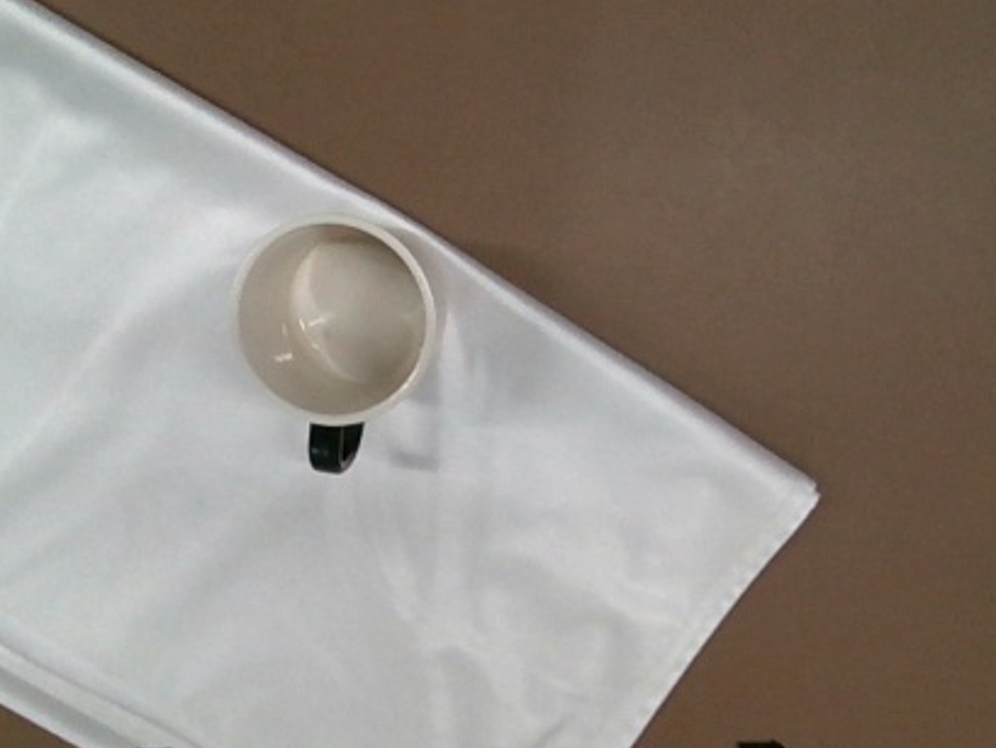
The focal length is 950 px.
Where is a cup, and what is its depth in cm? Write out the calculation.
Pixel: (334, 300)
Edge pixels: (261, 382), (425, 276)
Apparent size = √((425 − 261)² + (382 − 276)²) = 195 px
Physical size ≈ 10.4 cm
Depth = focal length × physical size ÷ apparent size = 950 × 10.4 ÷ 195 = 50.7 cm
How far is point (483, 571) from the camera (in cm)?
52.6
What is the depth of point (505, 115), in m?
0.49
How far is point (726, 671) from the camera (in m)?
0.53
